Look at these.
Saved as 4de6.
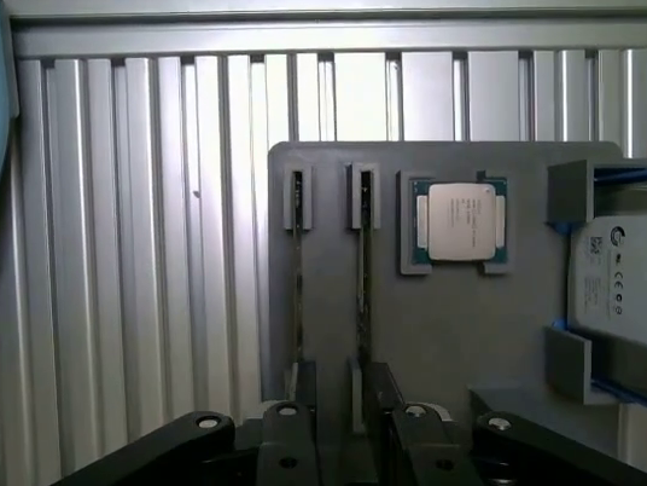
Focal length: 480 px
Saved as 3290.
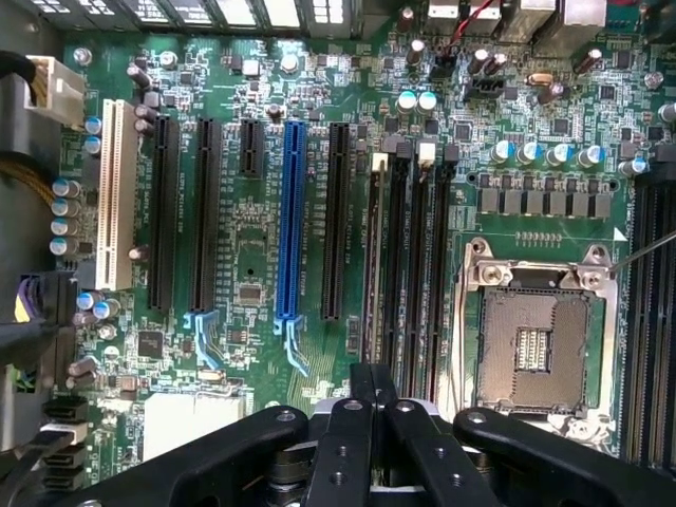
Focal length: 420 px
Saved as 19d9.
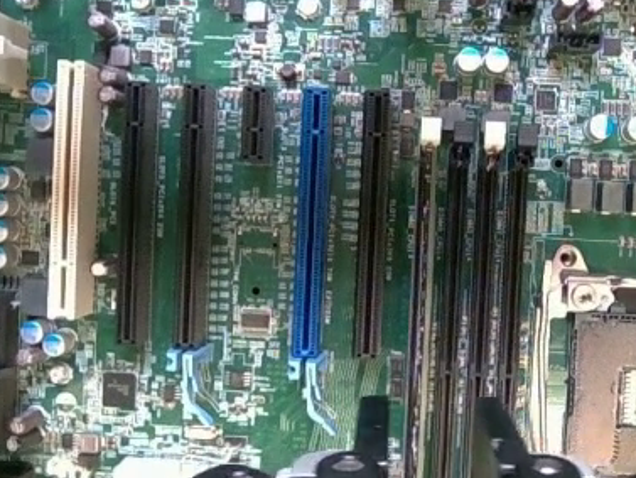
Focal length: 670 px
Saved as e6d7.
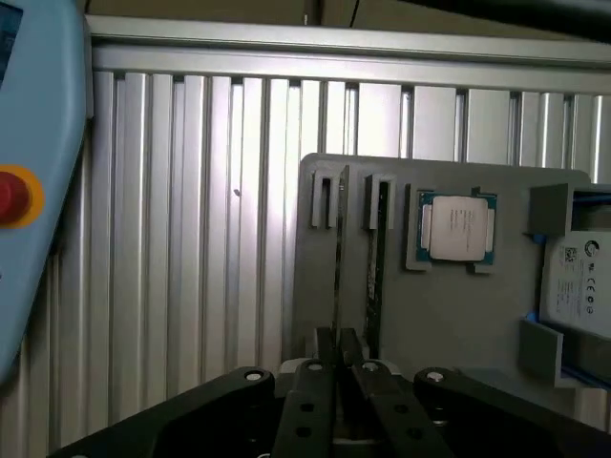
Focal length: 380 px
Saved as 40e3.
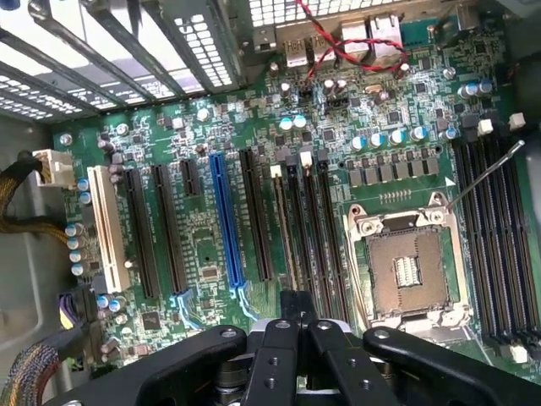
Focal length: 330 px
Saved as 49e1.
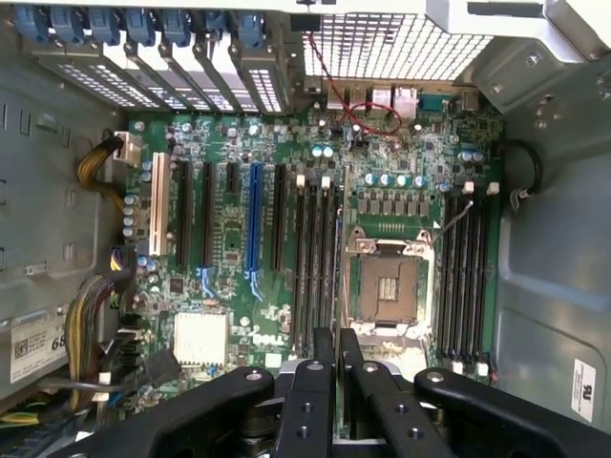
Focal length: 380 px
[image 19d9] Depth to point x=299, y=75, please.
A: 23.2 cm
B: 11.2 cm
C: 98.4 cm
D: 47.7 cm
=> A
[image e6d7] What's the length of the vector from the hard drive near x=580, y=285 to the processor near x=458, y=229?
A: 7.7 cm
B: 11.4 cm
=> A
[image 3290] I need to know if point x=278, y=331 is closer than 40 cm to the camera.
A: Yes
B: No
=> A
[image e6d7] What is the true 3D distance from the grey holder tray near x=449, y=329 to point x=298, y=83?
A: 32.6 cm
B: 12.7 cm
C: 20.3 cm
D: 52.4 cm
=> C
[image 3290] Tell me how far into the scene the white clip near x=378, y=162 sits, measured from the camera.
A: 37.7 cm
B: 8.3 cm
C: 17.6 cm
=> C
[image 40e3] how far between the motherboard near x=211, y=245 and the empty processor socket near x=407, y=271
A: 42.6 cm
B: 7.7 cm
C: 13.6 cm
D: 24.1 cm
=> C
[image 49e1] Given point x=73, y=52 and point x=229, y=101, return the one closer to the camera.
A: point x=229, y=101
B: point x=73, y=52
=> B
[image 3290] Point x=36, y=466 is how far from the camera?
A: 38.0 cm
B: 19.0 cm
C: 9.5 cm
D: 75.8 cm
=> B
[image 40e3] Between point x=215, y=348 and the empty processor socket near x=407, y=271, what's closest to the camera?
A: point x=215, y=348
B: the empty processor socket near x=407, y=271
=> A
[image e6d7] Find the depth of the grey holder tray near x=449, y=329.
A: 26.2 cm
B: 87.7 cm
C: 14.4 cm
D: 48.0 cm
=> A
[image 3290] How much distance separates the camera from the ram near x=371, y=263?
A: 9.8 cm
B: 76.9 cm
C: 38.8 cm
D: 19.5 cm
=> D
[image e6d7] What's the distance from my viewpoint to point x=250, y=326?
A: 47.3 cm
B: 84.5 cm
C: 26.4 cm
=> C
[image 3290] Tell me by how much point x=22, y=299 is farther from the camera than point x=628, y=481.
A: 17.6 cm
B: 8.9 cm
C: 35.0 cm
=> B
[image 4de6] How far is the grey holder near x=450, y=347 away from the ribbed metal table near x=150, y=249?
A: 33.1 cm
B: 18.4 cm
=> B
